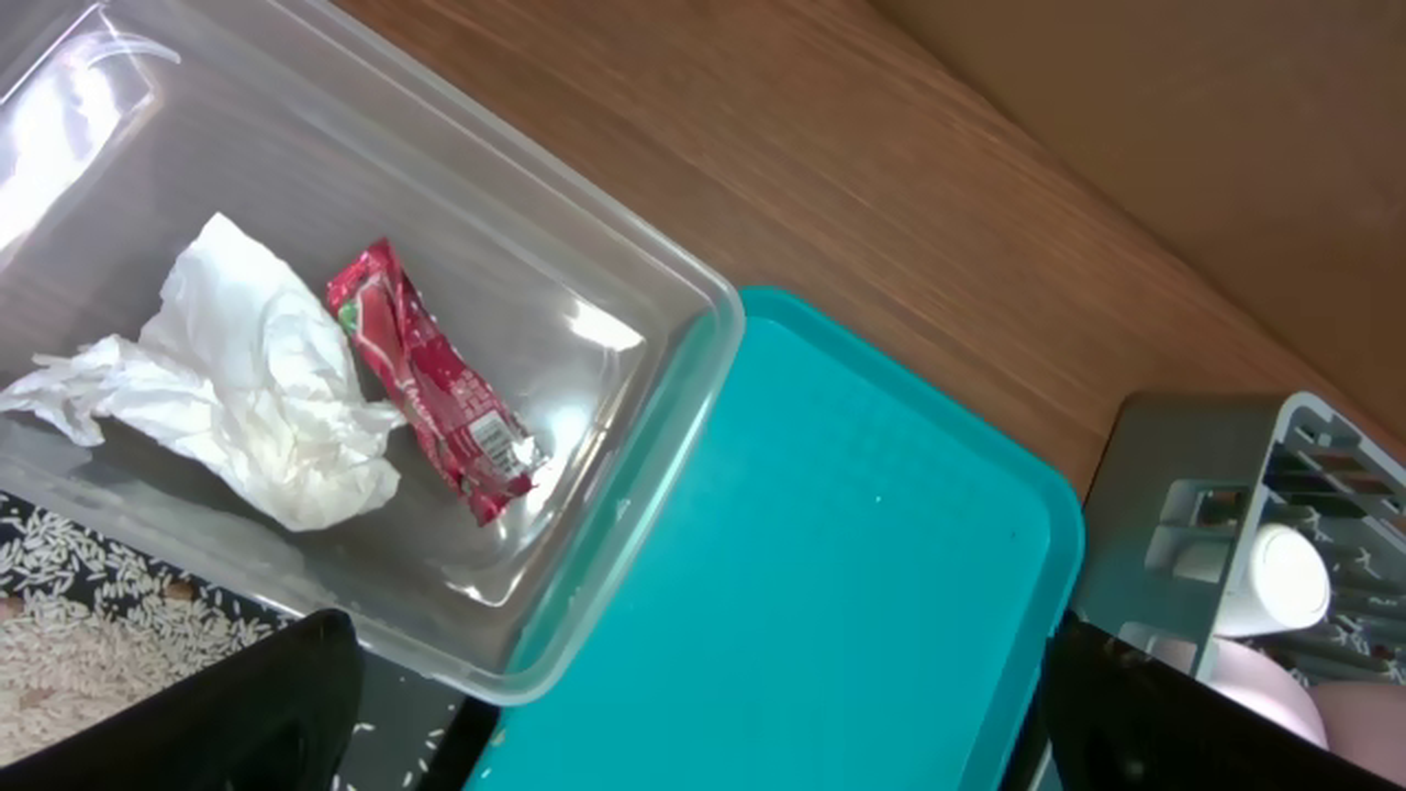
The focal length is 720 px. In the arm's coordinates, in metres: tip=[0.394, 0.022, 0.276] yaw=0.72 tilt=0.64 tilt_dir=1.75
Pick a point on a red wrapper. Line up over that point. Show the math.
Red wrapper: at (431, 385)
Where the gripper would land: (502, 508)
Offset right in the image ≈ -0.036 m
Offset up in the image ≈ 0.056 m
Image right, in the arm's axes = (cos(yaw), sin(yaw)) = (cos(0.72), sin(0.72)) = (0.752, 0.659)
Image up, in the arm's axes = (-sin(yaw), cos(yaw)) = (-0.659, 0.752)
Move = offset right * image right + offset up * image up = -0.036 * (0.752, 0.659) + 0.056 * (-0.659, 0.752) = (-0.064, 0.018) m
New position = tip + move = (0.394, 0.022) + (-0.064, 0.018) = (0.330, 0.040) m
Distance to move = sqrt((-0.064)^2 + 0.018^2) = 0.066 m
Lined up to begin with (within 0.02 m)? 0.066 >= 0.02, so no
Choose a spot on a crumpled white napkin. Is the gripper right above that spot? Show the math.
Crumpled white napkin: at (253, 372)
Where the gripper would land: (502, 508)
Offset right in the image ≈ -0.105 m
Offset up in the image ≈ 0.059 m
Image right, in the arm's axes = (cos(yaw), sin(yaw)) = (cos(0.72), sin(0.72)) = (0.752, 0.659)
Image up, in the arm's axes = (-sin(yaw), cos(yaw)) = (-0.659, 0.752)
Move = offset right * image right + offset up * image up = -0.105 * (0.752, 0.659) + 0.059 * (-0.659, 0.752) = (-0.118, -0.025) m
New position = tip + move = (0.394, 0.022) + (-0.118, -0.025) = (0.276, -0.003) m
Distance to move = sqrt((-0.118)^2 + (-0.025)^2) = 0.121 m
Lined up (within 0.02 m)? 0.121 >= 0.02, so no
